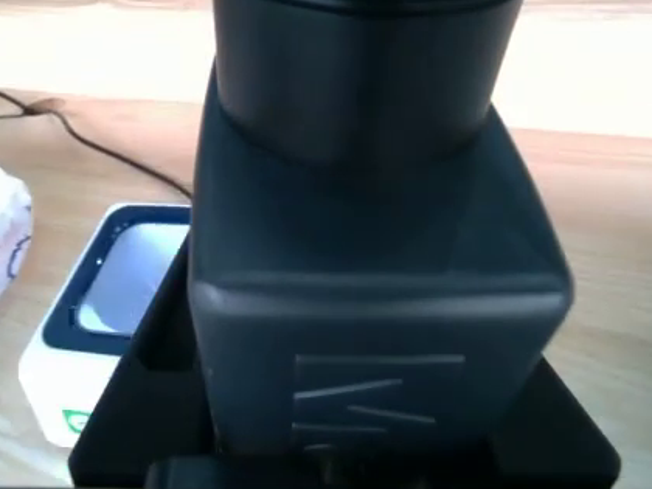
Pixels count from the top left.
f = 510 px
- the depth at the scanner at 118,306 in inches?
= 9.2
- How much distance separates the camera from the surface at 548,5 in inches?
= 14.3
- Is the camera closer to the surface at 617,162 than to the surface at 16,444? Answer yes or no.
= No.
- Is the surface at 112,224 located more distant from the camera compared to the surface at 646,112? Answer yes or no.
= No.
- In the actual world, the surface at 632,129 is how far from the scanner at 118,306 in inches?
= 15.7
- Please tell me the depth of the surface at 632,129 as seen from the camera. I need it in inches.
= 16.3
